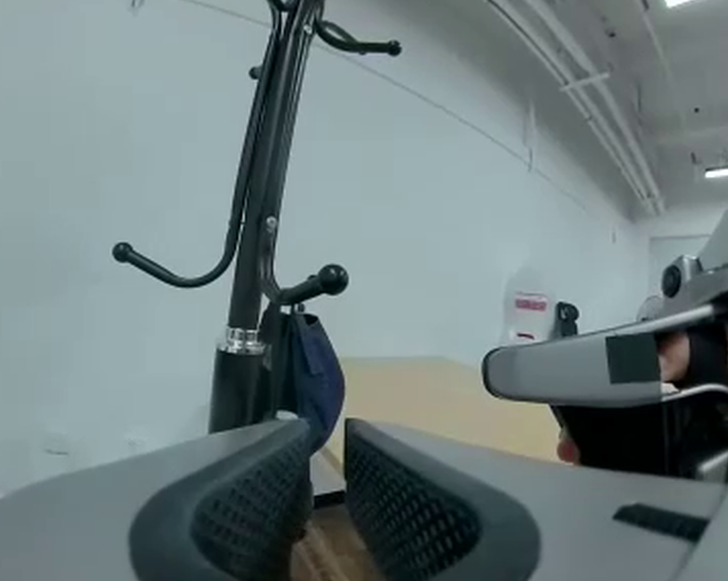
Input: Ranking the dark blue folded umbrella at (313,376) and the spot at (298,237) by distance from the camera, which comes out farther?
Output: Looks like the spot at (298,237).
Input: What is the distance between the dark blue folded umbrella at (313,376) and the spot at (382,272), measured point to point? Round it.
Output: Looks like 1.26 m.
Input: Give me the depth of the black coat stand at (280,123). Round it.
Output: Somewhere near 0.30 m.
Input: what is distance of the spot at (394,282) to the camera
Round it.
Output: The camera is 1.62 m from the spot at (394,282).
